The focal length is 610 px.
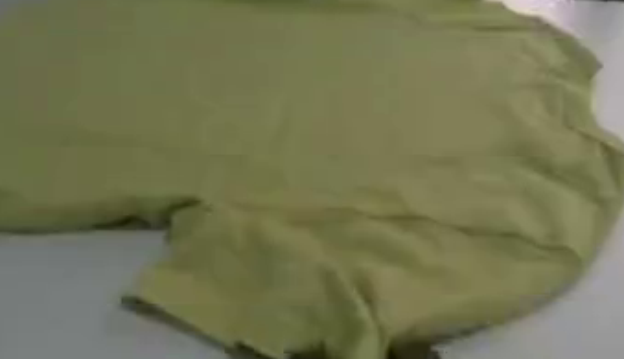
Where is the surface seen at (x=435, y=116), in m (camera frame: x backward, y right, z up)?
(-0.409, 0.083, 0.041)

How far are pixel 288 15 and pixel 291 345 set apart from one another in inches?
15.87

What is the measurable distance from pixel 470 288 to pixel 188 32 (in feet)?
1.226

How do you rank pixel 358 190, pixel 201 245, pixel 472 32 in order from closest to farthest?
pixel 201 245 → pixel 358 190 → pixel 472 32

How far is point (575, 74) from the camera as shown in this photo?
1.514 feet

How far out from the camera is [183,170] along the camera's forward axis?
0.358 metres

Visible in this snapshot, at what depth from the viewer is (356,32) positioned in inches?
21.39

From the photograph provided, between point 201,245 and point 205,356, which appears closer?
point 205,356

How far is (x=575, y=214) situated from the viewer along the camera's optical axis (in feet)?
1.032

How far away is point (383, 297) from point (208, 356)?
3.11 inches

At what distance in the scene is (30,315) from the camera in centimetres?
26.6

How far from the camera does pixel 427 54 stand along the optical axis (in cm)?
49.8

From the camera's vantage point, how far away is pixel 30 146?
384mm

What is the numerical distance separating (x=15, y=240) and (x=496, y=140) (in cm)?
27.8

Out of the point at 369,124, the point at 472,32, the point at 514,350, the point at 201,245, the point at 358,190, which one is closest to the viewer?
the point at 514,350

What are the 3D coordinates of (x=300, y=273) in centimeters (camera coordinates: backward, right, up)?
(-27.9, -0.5, -4.3)

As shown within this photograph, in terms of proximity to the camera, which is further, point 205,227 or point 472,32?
point 472,32

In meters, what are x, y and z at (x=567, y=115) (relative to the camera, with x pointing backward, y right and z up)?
(-0.407, 0.174, 0.043)

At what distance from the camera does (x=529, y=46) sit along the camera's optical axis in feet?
1.674

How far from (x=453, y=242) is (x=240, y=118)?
178 mm

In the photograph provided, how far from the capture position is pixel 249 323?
254 millimetres

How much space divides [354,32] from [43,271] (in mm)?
346

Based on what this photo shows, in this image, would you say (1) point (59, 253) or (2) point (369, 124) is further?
(2) point (369, 124)
